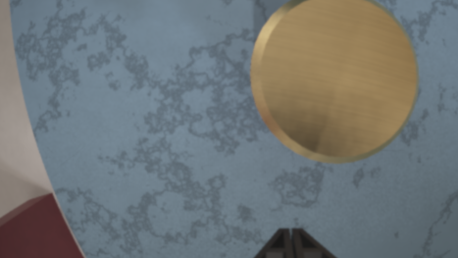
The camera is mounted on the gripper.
(1) Is the robot's tool lined up with the can, allowing 4 centimetres of error? Format: JSON
Solution: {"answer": false}
(2) wrist camera: gripper needs up or down to point at pixel (445, 38)? Format: JSON
Solution: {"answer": "up"}
(3) What is the full left/right, up/down, forward/back move of the jaws toward pixel (68, 93) in cm? Format: JSON Positive means left and down and forward.
Solution: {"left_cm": 19.1, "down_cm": -6.1, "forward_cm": 12.1}
(4) Could you work out how far sideways the hand must move to line up with pixel (445, 38) in cm? Format: JSON Use signs: + is left.
Solution: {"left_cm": -15.3}
(5) How much more forward travel do the fingers need to be level with the can in cm? Format: JSON
Solution: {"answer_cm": 1.5}
